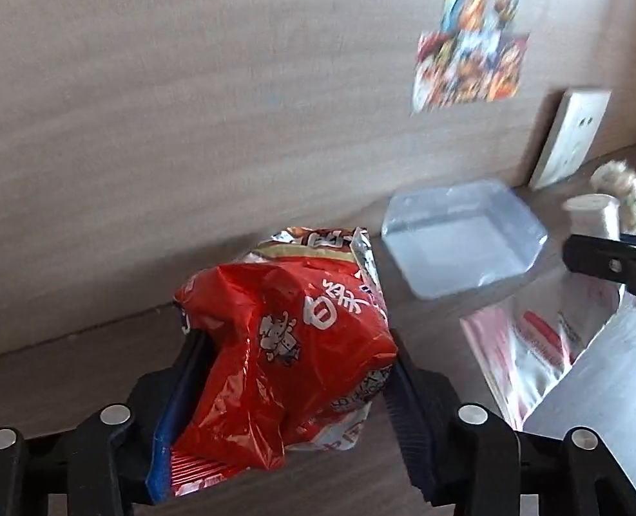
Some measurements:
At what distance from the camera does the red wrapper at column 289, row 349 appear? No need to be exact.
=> Approximately 4 inches.
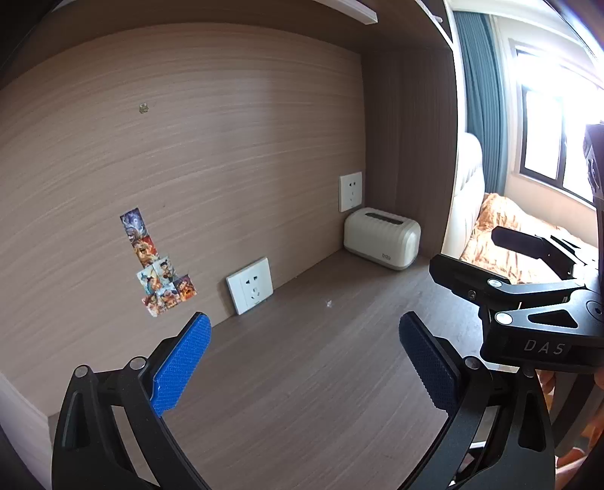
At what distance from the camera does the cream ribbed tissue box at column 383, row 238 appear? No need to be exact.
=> Approximately 18 inches.
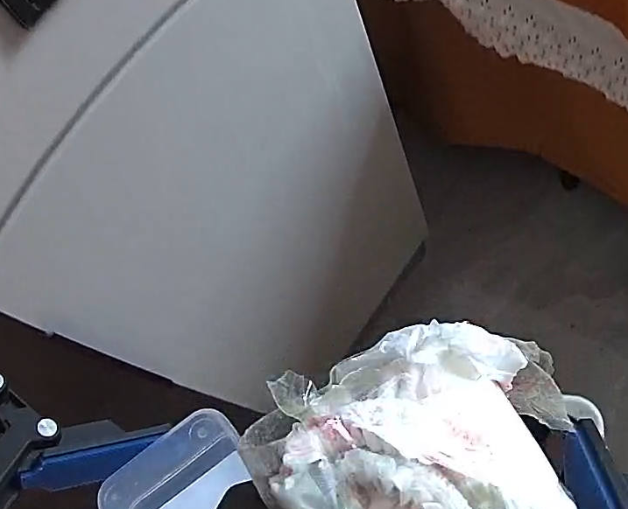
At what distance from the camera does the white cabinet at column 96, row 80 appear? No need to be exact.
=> Approximately 11 inches.
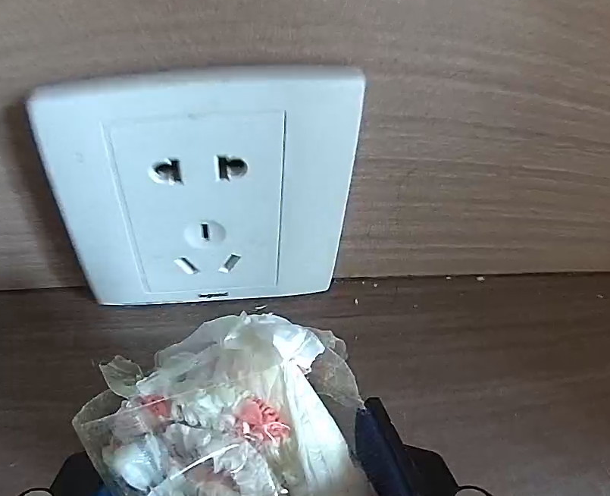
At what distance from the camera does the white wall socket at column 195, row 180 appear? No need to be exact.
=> Approximately 5 inches.
